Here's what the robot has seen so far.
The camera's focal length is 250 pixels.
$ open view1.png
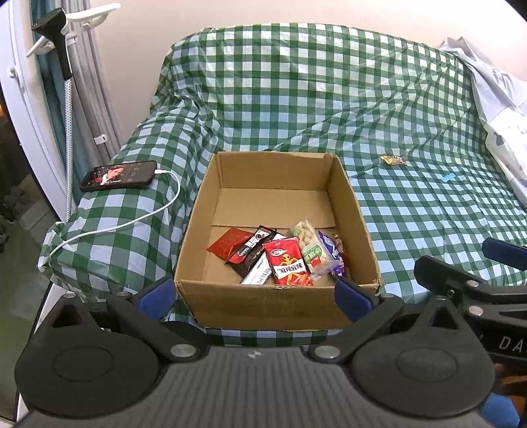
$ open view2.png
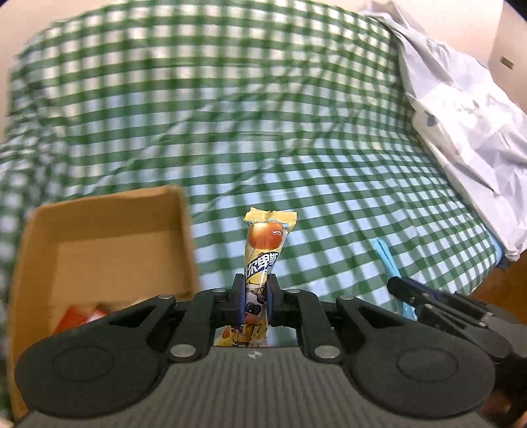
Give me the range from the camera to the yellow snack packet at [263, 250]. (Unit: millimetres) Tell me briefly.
I'd estimate 152 millimeters.
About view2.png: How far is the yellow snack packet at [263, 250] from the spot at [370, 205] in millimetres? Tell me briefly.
Approximately 499 millimeters.
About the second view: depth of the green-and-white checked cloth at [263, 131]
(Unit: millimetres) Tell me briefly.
About 603 millimeters from the camera.
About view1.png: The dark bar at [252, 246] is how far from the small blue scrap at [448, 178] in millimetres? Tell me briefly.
About 734 millimeters apart.
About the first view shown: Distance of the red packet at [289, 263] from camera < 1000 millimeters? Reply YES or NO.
YES.
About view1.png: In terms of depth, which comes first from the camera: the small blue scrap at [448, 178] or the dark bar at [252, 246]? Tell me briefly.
That's the dark bar.
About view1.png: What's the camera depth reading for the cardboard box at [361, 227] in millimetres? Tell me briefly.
Approximately 366 millimeters.
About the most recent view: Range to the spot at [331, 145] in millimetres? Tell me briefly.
I'd estimate 686 millimeters.
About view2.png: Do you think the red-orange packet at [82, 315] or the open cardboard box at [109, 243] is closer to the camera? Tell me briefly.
I'd say the red-orange packet.
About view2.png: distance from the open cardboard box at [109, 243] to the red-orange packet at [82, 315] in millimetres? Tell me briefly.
~146 millimeters
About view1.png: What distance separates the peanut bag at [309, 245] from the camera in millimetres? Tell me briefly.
426 millimeters.
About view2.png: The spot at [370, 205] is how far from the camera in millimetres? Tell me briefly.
The camera is 563 millimeters from the spot at [370, 205].
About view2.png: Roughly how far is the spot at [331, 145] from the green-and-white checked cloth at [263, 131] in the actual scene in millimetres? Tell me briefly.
Approximately 220 millimeters.
